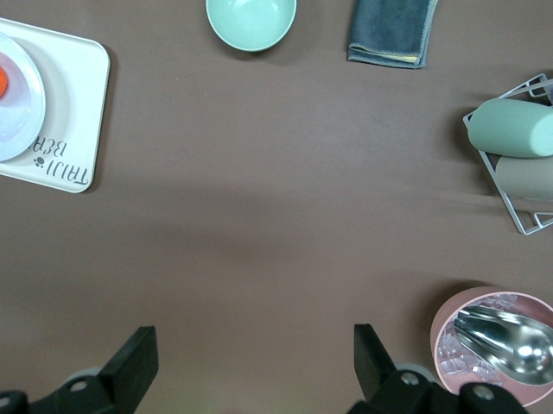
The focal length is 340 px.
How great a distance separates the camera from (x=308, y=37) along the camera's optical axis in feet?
1.78

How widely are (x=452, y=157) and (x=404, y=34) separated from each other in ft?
0.69

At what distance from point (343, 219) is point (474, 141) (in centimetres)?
23.4

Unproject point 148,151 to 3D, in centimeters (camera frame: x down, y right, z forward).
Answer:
(-10.1, -23.1, 58.9)

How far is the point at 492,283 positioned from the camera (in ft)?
1.90

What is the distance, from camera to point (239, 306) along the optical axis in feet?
2.04

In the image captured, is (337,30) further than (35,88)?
No

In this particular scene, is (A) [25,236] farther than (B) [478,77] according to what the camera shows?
Yes

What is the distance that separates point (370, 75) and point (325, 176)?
0.588 feet

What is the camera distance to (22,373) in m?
0.68

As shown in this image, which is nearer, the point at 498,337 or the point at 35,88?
the point at 498,337

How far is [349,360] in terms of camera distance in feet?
2.03

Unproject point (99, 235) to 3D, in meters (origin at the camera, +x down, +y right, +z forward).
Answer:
(0.050, -0.333, 0.620)

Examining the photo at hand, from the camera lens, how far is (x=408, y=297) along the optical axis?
594 mm

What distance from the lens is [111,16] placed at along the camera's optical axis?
55.9 cm

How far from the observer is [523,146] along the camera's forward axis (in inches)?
16.24

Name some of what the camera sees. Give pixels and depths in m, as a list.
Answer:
- plate (22, 111): 0.592 m

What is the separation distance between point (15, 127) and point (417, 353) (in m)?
0.84
